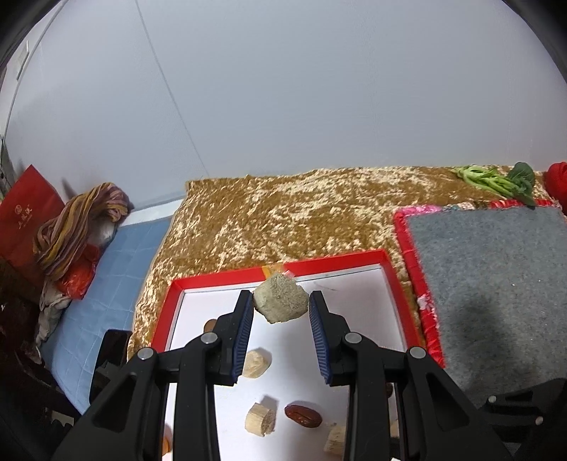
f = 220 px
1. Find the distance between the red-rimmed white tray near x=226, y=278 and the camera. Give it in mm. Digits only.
245
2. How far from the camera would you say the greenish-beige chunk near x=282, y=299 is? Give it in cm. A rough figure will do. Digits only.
11
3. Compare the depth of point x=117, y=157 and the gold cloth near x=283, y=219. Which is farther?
point x=117, y=157
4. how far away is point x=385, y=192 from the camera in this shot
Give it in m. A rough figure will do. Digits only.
0.30
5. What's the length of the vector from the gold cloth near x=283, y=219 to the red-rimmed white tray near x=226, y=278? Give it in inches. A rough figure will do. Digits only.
5
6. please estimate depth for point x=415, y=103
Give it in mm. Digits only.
255
